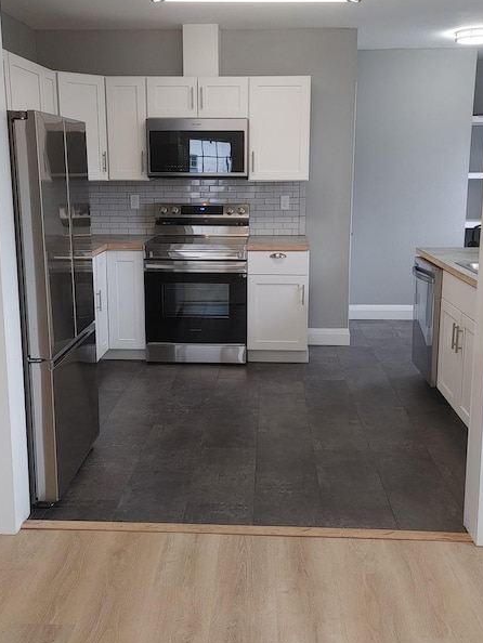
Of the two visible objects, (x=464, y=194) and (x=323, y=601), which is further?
(x=464, y=194)

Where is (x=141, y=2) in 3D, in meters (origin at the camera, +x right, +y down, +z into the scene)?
(-0.64, -2.04, 4.08)

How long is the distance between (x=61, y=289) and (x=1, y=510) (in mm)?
931

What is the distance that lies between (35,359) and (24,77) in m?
2.13

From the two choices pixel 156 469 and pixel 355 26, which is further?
pixel 355 26

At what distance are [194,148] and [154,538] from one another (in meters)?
3.05

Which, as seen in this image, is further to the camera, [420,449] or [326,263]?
[326,263]

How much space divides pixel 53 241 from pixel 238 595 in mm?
1557

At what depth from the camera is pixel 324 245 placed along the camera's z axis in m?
5.33

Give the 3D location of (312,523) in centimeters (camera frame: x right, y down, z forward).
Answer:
(29, 83, 273)

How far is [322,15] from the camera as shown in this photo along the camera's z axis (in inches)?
174

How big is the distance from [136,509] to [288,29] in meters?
3.78

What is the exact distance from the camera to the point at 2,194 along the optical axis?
8.01 ft

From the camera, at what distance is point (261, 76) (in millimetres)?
4835

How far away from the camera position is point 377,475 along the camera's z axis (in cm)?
316

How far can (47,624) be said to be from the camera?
7.01 ft

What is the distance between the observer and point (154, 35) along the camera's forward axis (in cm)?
491

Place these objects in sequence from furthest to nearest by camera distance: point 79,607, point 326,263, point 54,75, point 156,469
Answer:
1. point 326,263
2. point 54,75
3. point 156,469
4. point 79,607

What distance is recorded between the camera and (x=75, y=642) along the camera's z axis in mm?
2056

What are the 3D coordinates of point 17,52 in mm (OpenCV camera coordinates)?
(-1628, -1960, 4659)

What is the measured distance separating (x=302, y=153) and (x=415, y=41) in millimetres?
1583

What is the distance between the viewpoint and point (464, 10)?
4285 mm

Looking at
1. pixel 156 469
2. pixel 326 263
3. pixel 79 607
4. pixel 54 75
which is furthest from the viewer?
pixel 326 263
